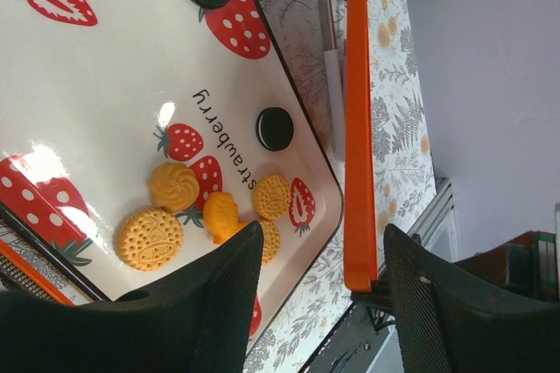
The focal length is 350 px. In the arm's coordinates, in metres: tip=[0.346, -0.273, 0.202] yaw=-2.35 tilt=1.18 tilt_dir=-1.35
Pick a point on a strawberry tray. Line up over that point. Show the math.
Strawberry tray: pixel (138, 77)
Where the gripper would land: (130, 209)
Gap right in the picture ≈ 0.003 m
Gap up in the picture ≈ 0.102 m
Picture right, in the arm's axes = (cos(yaw), sin(yaw)) = (cos(-2.35), sin(-2.35)) = (-0.703, -0.711)
Picture up, in the arm's axes = (-sin(yaw), cos(yaw)) = (0.711, -0.703)
Move = gap right × picture right + gap up × picture up = 0.003 × (-0.703, -0.711) + 0.102 × (0.711, -0.703) = (0.070, -0.074) m
Target = tip + move = (0.346, -0.273) + (0.070, -0.074) = (0.416, -0.347) m
Distance to move = √(0.070² + (-0.074)²) = 0.102 m
Lined up before moving (within 0.02 m)? 0.102 ≥ 0.02, so no
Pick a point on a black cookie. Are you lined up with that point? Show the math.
Black cookie: pixel (273, 123)
Where the gripper would land: (130, 209)
Gap right in the picture ≈ 0.134 m
Gap up in the picture ≈ 0.085 m
Picture right, in the arm's axes = (cos(yaw), sin(yaw)) = (cos(-2.35), sin(-2.35)) = (-0.703, -0.711)
Picture up, in the arm's axes = (-sin(yaw), cos(yaw)) = (0.711, -0.703)
Move = gap right × picture right + gap up × picture up = 0.134 × (-0.703, -0.711) + 0.085 × (0.711, -0.703) = (-0.034, -0.155) m
Target = tip + move = (0.346, -0.273) + (-0.034, -0.155) = (0.312, -0.428) m
Distance to move = √((-0.034)² + (-0.155)²) = 0.159 m
Lined up (within 0.02 m)? 0.159 ≥ 0.02, so no
